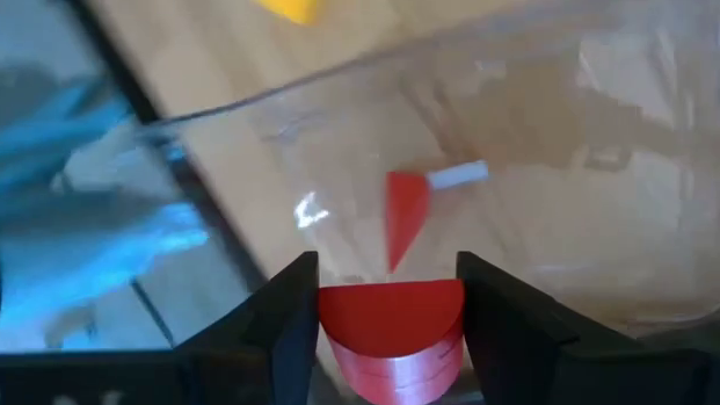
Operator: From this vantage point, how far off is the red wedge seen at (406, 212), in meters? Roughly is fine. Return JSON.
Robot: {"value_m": 0.22}
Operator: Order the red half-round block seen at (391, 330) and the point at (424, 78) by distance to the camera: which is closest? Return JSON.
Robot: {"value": "red half-round block seen at (391, 330)"}
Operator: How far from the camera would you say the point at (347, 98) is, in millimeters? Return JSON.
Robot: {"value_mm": 220}
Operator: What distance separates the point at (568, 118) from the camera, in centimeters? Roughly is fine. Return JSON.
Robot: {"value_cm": 17}
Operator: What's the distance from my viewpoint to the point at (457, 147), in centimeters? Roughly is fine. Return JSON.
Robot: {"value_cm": 20}
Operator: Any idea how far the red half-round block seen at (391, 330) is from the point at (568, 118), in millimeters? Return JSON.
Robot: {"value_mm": 139}
